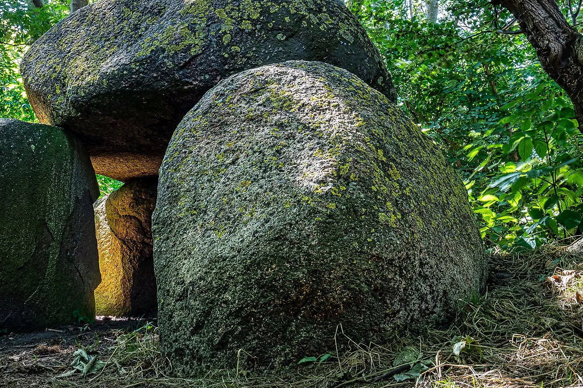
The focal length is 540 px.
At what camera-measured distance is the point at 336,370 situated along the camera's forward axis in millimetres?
2367

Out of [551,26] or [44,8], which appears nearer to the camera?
[551,26]

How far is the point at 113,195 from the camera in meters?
5.60

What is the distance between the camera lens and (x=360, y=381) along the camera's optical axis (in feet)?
7.53

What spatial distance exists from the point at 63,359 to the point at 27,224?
1.26 metres

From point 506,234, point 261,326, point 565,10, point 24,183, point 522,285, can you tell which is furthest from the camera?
point 565,10

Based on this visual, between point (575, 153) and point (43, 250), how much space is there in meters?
4.18

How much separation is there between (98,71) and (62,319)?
6.28ft

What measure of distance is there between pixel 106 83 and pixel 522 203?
12.4 ft

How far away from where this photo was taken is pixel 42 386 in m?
2.58

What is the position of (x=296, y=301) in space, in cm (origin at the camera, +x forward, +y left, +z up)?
(245, -2, -48)

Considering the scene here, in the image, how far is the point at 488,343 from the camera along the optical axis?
2555 mm

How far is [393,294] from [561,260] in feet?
4.81

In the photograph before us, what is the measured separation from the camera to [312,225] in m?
2.45

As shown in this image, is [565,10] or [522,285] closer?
[522,285]

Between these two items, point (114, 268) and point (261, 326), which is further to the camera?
point (114, 268)

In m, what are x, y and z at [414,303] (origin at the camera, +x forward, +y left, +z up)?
(2.61, -0.56, -0.50)

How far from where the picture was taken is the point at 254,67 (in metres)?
3.65

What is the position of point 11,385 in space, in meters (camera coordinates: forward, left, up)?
(2.58, 1.37, -0.94)

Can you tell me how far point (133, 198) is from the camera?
549cm

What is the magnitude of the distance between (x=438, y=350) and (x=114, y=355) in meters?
1.73

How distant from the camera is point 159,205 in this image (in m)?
3.01

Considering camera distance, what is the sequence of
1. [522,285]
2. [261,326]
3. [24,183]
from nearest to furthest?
[261,326]
[522,285]
[24,183]
